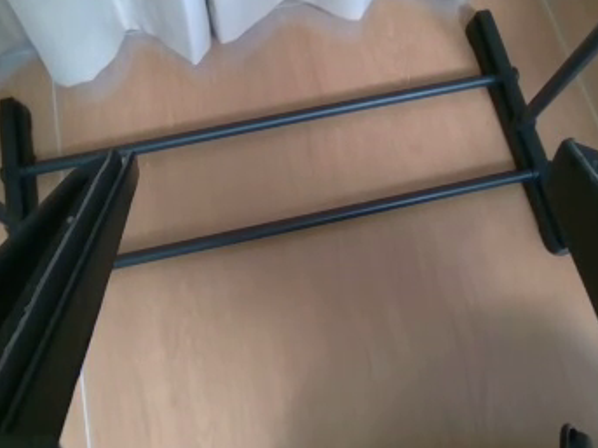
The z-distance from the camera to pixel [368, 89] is 90.3 centimetres.
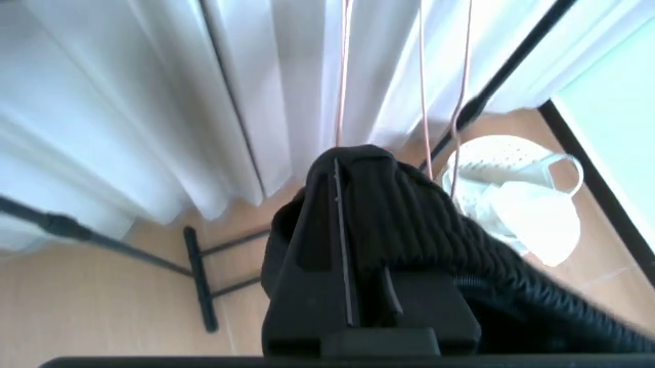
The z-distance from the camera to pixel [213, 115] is 78.4 centimetres.
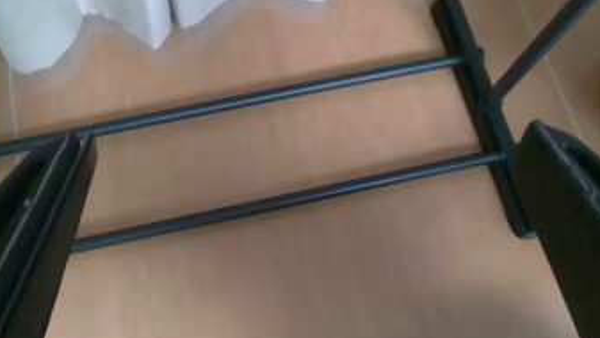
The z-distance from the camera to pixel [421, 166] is 85.8 centimetres.
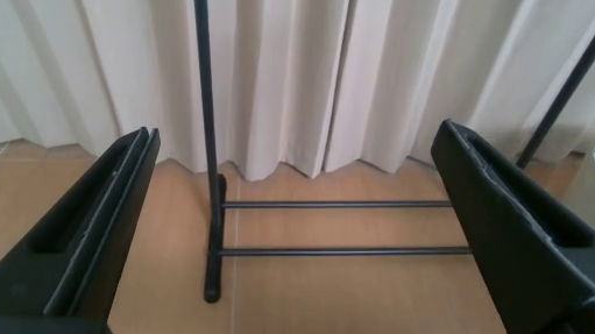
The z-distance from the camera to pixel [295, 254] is 103.1 centimetres.
